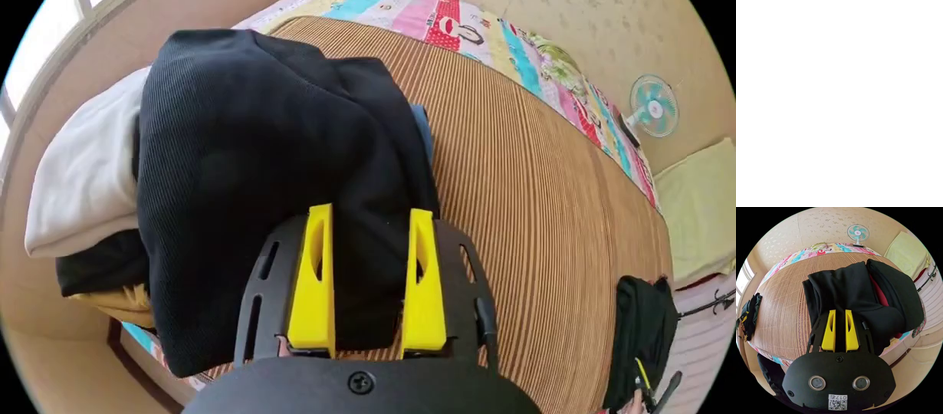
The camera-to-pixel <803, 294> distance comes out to 272 mm.
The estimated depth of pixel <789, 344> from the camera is 176 mm.
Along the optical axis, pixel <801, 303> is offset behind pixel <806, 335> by 55 mm.
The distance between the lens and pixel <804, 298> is 260 mm.
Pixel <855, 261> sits 435 mm from the camera.
